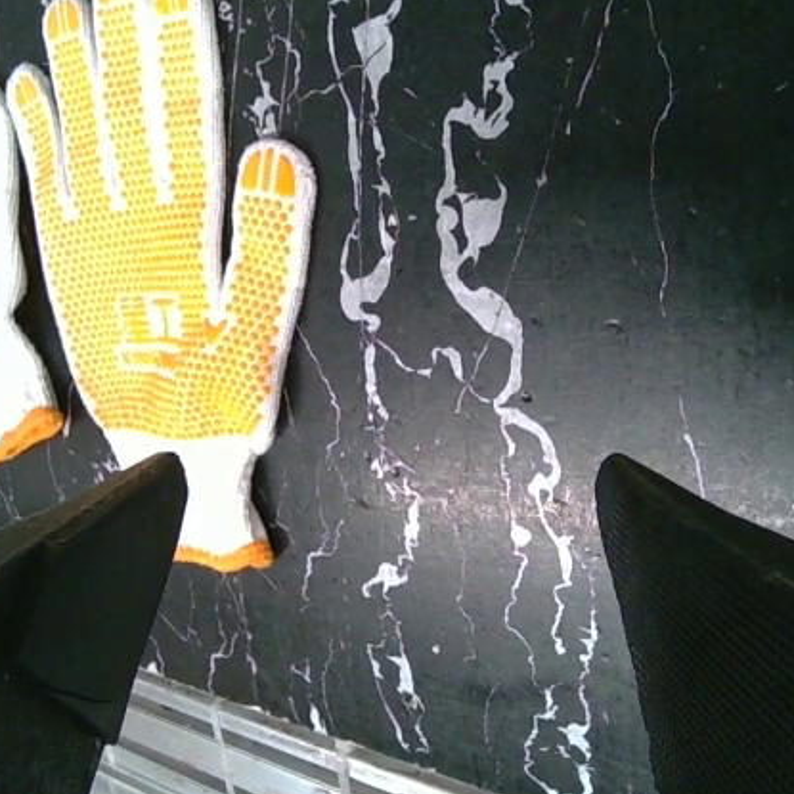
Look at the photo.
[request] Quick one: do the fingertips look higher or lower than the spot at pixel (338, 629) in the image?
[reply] Higher
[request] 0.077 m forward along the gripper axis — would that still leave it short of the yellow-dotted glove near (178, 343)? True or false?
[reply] True
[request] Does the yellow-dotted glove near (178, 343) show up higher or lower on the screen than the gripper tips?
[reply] Higher
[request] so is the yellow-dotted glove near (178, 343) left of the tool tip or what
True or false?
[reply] True
